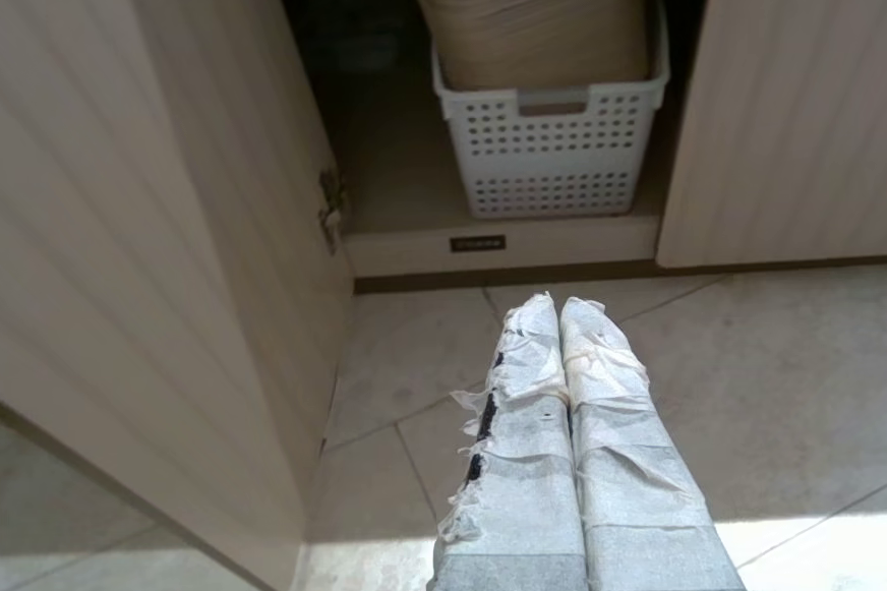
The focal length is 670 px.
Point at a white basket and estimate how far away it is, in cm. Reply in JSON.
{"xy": [548, 164], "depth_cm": 81.4}
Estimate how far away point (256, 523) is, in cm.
61.6
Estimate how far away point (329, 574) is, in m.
0.730
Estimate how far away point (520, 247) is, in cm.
85.7
